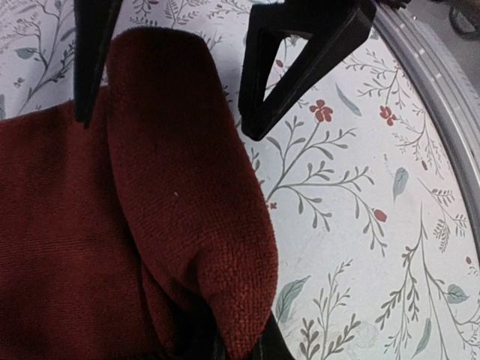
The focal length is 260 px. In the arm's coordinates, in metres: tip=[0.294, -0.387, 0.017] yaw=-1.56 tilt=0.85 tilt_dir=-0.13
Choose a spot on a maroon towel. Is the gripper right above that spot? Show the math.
Maroon towel: pixel (136, 224)
Going straight down, the gripper lands at: (238, 305)
Error right in the image: about -0.040 m
Error up in the image: about 0.028 m
Image right, in the arm's axes = (cos(yaw), sin(yaw)) = (cos(-1.56), sin(-1.56)) = (0.011, -1.000)
Image up, in the arm's axes = (-sin(yaw), cos(yaw)) = (1.000, 0.011)
Move = error right * image right + error up * image up = -0.040 * (0.011, -1.000) + 0.028 * (1.000, 0.011) = (0.028, 0.040) m
New position = tip + move = (0.294, -0.387) + (0.028, 0.040) = (0.322, -0.347) m
Length of the move = sqrt(0.028^2 + 0.040^2) = 0.049 m
Lined up (within 0.02 m)? 0.049 >= 0.02, so no
